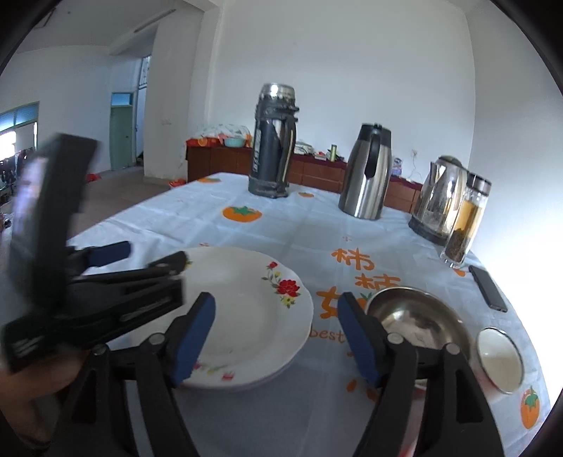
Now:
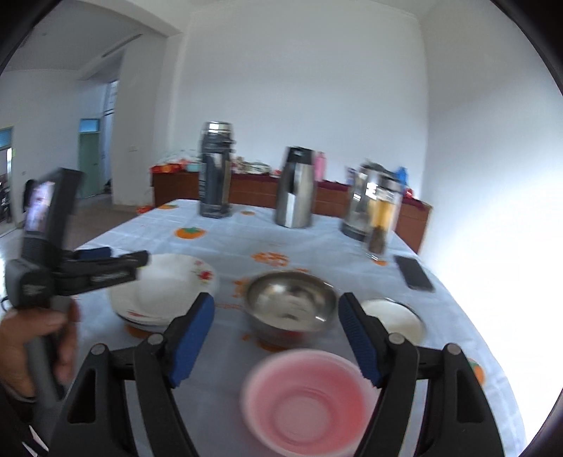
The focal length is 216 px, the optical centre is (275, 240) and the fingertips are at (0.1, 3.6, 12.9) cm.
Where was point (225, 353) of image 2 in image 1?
[326, 414]
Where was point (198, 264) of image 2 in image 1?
[273, 267]
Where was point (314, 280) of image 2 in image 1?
[439, 306]
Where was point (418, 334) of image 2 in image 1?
[516, 370]
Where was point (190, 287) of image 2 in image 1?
[264, 303]
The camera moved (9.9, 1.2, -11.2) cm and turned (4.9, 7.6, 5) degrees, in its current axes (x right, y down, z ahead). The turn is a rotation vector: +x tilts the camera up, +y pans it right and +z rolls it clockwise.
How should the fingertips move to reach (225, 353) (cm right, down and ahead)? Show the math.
Match in image 1: (326, 414)
Lens distortion: too large to triangulate
Depth ≈ 23.6 cm
Right of the camera ≈ -6.1 cm
Down from the camera ≈ 13.9 cm
From the fingertips = (right, down, depth) - fingertips = (-6.1, 13.9, 23.6) - (0.1, 3.6, 12.9) = (-6.2, 10.3, 10.7) cm
Between the fingers? no
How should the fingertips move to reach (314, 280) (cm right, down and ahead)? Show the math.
Match in image 1: (439, 306)
Lens distortion: too large to triangulate
Depth ≈ 30.4 cm
Right of the camera ≈ 5.7 cm
Down from the camera ≈ 5.6 cm
From the fingertips = (right, down, depth) - fingertips = (5.7, 5.6, 30.4) - (0.1, 3.6, 12.9) = (5.6, 2.0, 17.5) cm
Between the fingers? no
